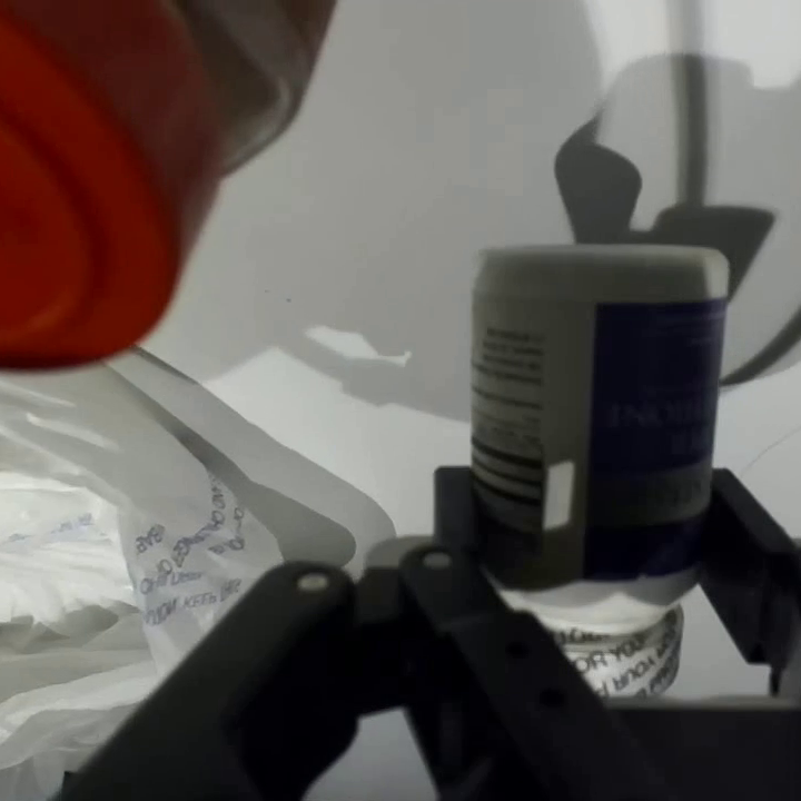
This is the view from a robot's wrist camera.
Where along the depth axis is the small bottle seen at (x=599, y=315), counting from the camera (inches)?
5.0 inches
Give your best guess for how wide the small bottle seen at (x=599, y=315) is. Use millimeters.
40 millimeters
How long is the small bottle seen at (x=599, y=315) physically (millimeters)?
68 millimeters
